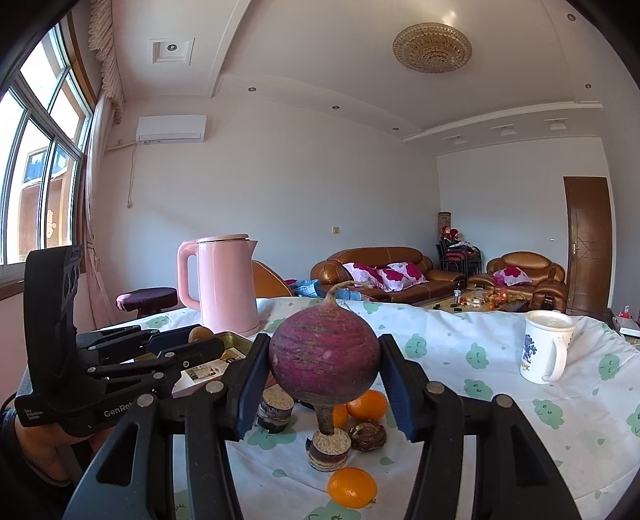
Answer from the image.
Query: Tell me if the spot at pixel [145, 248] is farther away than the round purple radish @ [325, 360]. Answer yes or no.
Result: yes
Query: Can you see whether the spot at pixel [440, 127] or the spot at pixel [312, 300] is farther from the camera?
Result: the spot at pixel [440, 127]
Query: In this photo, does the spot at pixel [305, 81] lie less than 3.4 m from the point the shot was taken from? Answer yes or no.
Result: yes
